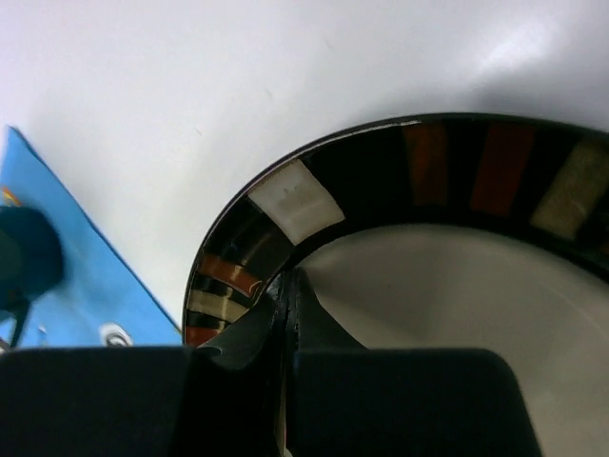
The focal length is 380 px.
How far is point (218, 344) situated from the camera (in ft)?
0.26

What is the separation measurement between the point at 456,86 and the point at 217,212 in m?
0.12

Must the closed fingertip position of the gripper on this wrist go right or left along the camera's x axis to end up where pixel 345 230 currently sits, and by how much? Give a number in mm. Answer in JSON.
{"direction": "right", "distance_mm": 20}

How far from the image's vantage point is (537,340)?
12.7 centimetres

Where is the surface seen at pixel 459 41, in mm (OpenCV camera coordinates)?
(48, -60, 118)

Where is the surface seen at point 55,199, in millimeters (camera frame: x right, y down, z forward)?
(-162, -21, 241)

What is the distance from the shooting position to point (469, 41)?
0.12 metres

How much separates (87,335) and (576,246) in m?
0.29

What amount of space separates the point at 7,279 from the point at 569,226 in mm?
280

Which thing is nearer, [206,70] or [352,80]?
[352,80]

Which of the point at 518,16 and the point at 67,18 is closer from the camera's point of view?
the point at 518,16

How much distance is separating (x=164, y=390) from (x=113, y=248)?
0.729ft

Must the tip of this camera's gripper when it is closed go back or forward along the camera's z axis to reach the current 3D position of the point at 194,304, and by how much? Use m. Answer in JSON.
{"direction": "forward", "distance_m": 0.019}

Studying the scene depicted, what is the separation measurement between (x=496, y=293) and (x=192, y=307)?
123 mm

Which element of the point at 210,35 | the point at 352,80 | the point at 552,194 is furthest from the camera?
the point at 210,35

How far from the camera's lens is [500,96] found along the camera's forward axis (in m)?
0.12

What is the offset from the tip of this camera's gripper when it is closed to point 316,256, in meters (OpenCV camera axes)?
(0.009, -0.009, 0.002)

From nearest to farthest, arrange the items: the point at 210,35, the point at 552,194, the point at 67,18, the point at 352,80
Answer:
the point at 552,194, the point at 352,80, the point at 210,35, the point at 67,18

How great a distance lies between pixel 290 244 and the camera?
0.15 meters

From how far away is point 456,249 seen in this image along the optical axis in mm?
130

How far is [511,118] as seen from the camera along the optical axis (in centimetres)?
10.2

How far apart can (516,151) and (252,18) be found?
0.361 feet

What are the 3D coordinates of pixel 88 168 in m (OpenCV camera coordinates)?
(-0.127, -0.036, 0.218)

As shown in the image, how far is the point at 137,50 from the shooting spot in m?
0.18

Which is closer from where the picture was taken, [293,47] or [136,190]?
[293,47]

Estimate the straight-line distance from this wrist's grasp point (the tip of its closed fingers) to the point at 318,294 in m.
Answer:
0.02

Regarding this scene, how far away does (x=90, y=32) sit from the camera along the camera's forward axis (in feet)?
0.62
